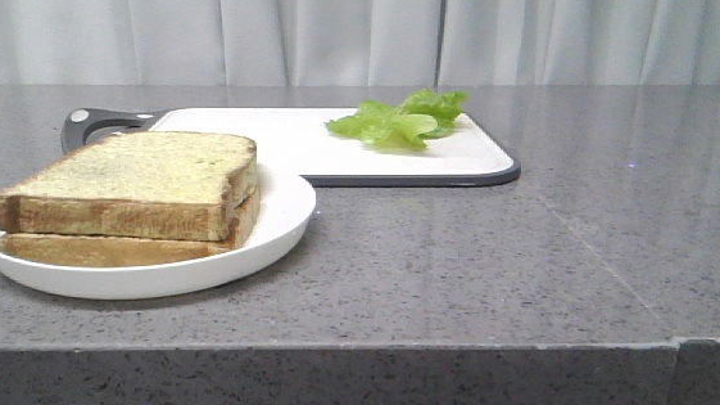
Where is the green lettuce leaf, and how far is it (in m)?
(426, 111), 0.553 m
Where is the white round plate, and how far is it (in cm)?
(286, 205), 39.8 cm
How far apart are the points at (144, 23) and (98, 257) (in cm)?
60.1
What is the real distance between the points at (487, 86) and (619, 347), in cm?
65.9
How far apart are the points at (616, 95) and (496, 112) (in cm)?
16.8
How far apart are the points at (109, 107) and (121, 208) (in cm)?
63.2
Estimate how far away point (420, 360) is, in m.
0.260
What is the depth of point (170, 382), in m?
0.264
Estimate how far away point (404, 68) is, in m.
0.835
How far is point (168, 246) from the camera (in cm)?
30.0
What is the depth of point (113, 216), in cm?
30.2
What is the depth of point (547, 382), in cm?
26.5
